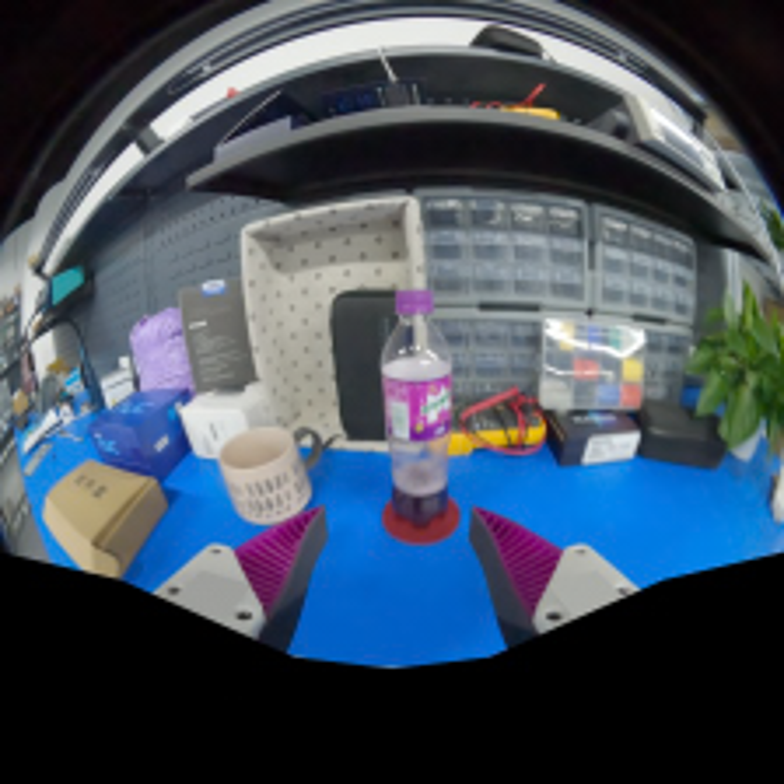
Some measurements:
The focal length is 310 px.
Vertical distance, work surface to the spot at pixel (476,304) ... 197 millimeters
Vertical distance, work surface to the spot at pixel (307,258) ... 285 millimeters
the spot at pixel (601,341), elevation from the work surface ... 158 millimeters
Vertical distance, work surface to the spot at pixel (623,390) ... 87 millimeters
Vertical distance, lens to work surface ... 261 millimeters
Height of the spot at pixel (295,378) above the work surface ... 88 millimeters
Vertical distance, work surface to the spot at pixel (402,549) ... 0 millimeters
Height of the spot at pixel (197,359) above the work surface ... 152 millimeters
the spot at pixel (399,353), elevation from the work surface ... 194 millimeters
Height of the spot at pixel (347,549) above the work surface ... 0 millimeters
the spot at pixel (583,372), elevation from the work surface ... 112 millimeters
